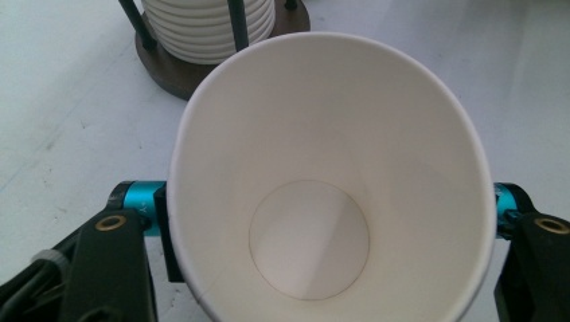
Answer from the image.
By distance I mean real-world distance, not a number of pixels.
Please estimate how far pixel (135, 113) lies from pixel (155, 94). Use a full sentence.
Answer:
The straight-line distance between pixel (135, 113) and pixel (155, 94) is 16 millimeters.
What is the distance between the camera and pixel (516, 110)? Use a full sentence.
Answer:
Along the camera's viewing axis, pixel (516, 110) is 164 millimeters out.
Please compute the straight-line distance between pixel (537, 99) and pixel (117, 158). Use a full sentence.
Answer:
The distance from pixel (537, 99) to pixel (117, 158) is 237 millimeters.
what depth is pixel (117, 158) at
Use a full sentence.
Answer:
By my estimate, pixel (117, 158) is 152 millimeters from the camera.
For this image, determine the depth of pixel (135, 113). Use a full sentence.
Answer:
Pixel (135, 113) lies at roughly 165 millimeters from the camera.
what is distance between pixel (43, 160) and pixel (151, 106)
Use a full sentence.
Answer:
The distance from pixel (43, 160) to pixel (151, 106) is 61 millimeters.
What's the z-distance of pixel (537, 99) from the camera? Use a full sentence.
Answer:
Seen from the camera, pixel (537, 99) lies at a depth of 168 millimeters.
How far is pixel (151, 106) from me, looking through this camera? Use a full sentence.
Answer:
Seen from the camera, pixel (151, 106) lies at a depth of 167 millimeters.
